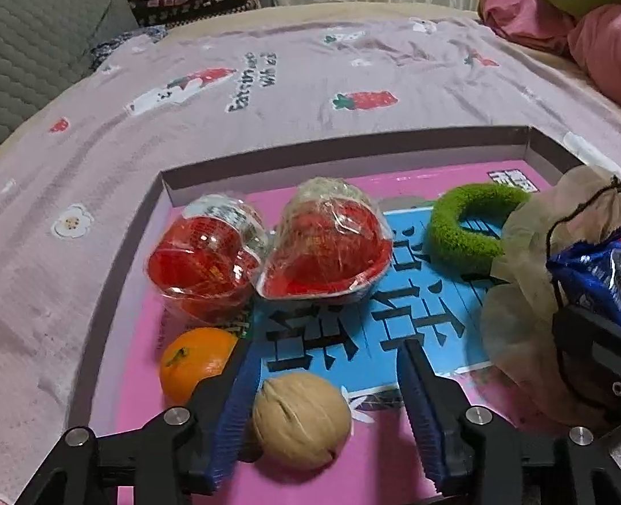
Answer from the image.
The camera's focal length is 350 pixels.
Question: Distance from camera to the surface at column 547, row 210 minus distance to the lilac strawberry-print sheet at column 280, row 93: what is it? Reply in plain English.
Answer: I'd say -28.0 cm.

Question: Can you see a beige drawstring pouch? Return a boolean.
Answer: True

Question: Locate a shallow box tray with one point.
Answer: column 120, row 276

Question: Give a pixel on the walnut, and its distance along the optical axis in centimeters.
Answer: column 302, row 419, 10.1 cm

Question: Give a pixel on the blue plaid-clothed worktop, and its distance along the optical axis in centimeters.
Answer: I can't find the blue plaid-clothed worktop in this picture.

